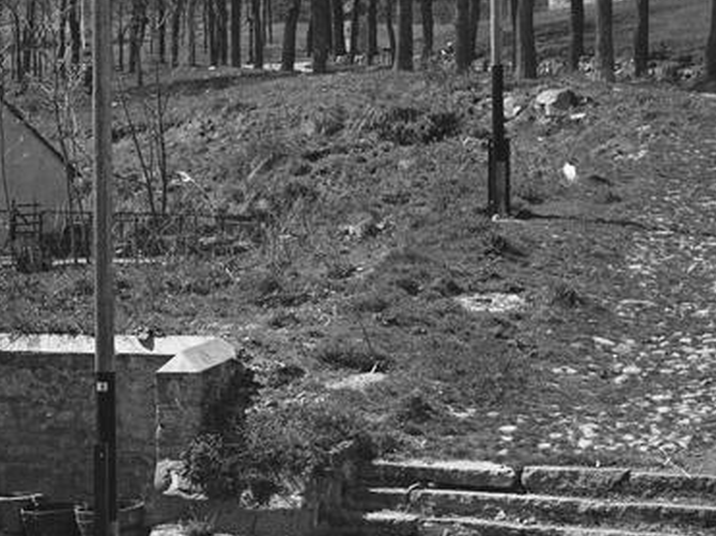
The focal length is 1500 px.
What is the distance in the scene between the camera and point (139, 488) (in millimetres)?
14724

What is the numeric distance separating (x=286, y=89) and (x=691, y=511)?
25995 mm

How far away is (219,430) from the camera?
13.8m

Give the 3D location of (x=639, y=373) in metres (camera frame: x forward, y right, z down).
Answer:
(15.59, 2.88, 1.08)

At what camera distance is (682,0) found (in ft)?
207

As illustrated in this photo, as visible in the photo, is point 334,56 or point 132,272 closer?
point 132,272

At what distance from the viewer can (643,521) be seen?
40.4 feet

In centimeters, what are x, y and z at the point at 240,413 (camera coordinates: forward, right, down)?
(1407, -111, 137)

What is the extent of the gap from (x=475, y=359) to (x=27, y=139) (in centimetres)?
1832

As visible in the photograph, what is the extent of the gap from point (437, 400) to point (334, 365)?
1322 millimetres

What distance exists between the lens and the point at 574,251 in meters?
19.9

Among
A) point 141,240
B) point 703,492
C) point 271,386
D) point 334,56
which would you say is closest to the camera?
point 703,492

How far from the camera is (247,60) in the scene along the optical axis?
252 ft

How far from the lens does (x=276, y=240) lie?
21.9 metres

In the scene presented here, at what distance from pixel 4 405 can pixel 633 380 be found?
651 centimetres

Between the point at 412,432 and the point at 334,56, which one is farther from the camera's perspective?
the point at 334,56

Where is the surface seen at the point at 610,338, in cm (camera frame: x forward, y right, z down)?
(1671, 277, 78)

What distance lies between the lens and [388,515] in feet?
42.2

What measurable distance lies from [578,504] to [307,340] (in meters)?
4.55

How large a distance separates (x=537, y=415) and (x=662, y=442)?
132 centimetres

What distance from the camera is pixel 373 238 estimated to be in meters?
21.6

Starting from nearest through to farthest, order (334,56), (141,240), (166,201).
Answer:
(141,240), (166,201), (334,56)
